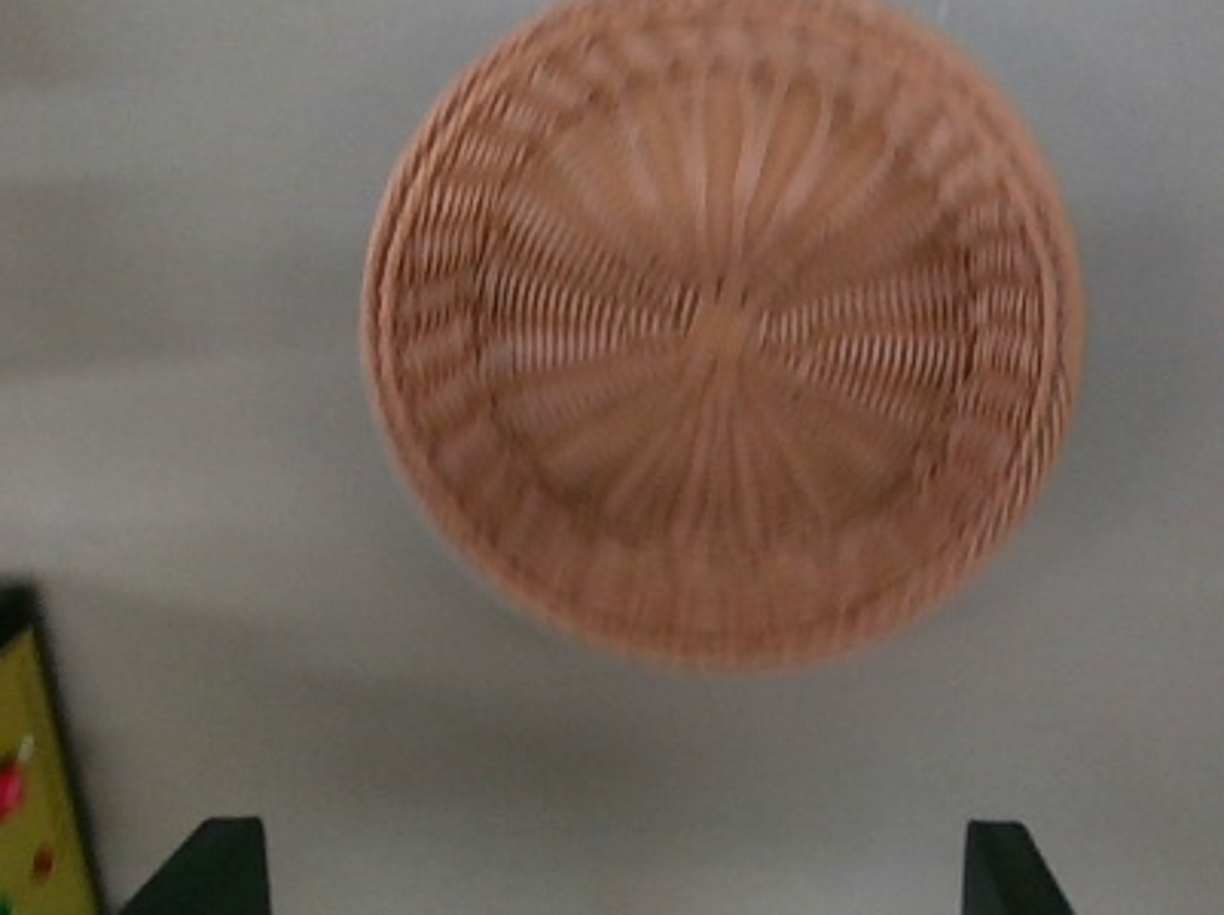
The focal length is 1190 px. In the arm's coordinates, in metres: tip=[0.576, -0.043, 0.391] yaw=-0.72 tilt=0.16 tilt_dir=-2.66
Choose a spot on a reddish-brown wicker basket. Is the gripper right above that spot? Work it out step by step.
Reddish-brown wicker basket: pixel (721, 324)
Going straight down, the gripper lands at: (729, 316)
Error right in the picture ≈ -0.003 m
Error up in the picture ≈ -0.004 m
Picture right, in the arm's axes = (cos(yaw), sin(yaw)) = (cos(-0.72), sin(-0.72)) = (0.752, -0.659)
Picture up, in the arm's axes = (-sin(yaw), cos(yaw)) = (0.659, 0.752)
Move = error right × picture right + error up × picture up = -0.003 × (0.752, -0.659) + (-0.004) × (0.659, 0.752) = (-0.005, -0.001) m
Goal = tip + move = (0.576, -0.043) + (-0.005, -0.001) = (0.571, -0.044) m
Distance to move = √((-0.005)² + (-0.001)²) = 0.005 m
Lined up (within 0.02 m)? 0.005 < 0.02, so yes
